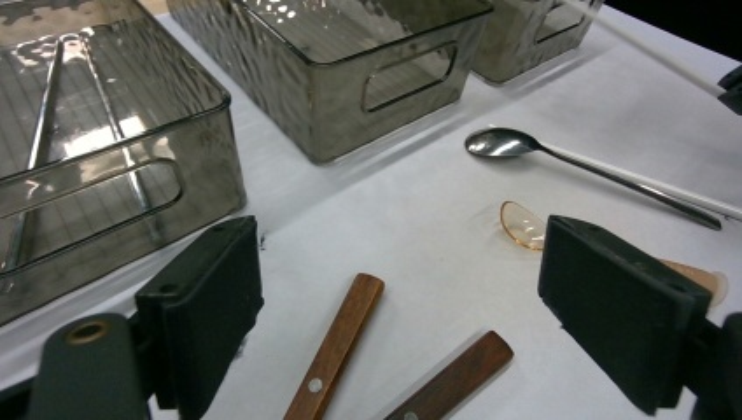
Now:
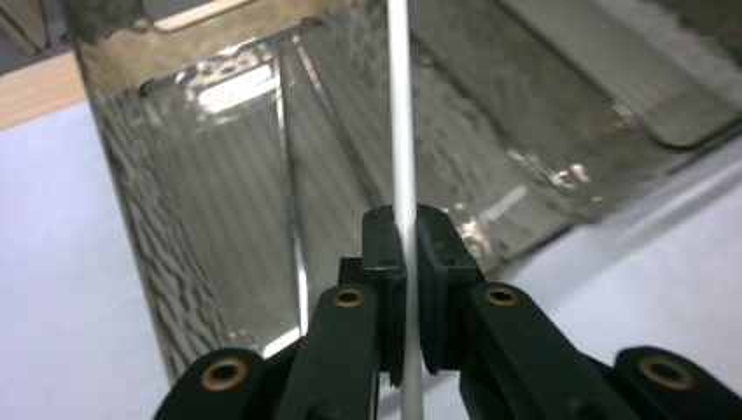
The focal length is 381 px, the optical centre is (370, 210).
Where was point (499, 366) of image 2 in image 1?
on the gripper
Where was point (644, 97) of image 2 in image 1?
[385, 80]
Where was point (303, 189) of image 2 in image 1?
[56, 151]
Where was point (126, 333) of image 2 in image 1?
out of view
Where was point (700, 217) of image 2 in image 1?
[414, 156]
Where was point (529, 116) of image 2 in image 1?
[262, 78]
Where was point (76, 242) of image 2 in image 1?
out of view
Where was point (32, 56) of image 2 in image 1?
out of view
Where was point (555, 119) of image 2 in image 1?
[272, 73]
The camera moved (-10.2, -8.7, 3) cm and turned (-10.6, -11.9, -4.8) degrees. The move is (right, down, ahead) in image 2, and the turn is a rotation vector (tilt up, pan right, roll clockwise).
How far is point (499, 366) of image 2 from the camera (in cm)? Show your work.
Match in image 1: it moves with the camera, so can't triangulate
Estimated depth ~ 5.7 cm
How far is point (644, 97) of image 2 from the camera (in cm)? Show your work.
Match in image 1: (385, 80)
Lens distortion: small
With the camera's turn undone = (385, 80) rotated by (10.6, 11.9, 4.8) degrees = (487, -6)
Shift in x = 487 - 644 = -157 px
Pixels from centre = 487 - 370 = 117 px
Depth = (focal length * move right - pixels from centre * move ahead) / shift = (381 * (-10.2) - 117 * 3) / (-157) = (-3886.2 - 351) / (-157) = -4237.2 / (-157) = 27.0 cm
